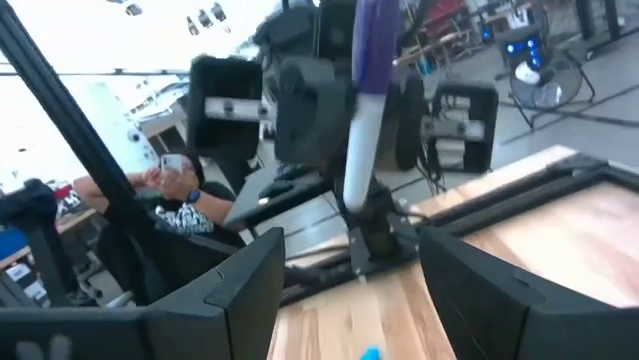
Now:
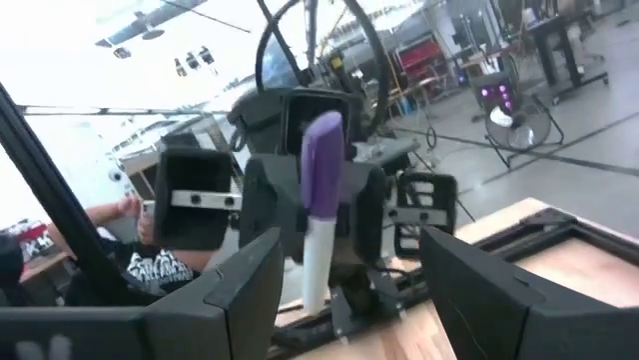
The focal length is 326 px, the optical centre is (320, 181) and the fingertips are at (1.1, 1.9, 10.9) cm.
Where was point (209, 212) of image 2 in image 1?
[242, 124]
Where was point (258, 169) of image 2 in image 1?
[293, 75]
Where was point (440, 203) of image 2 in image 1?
[479, 114]
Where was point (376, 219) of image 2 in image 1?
[413, 128]
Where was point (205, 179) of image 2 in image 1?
[237, 89]
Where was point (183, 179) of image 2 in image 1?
[215, 89]
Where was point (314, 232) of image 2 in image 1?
[362, 114]
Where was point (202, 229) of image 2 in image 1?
[235, 139]
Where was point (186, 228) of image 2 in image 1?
[219, 138]
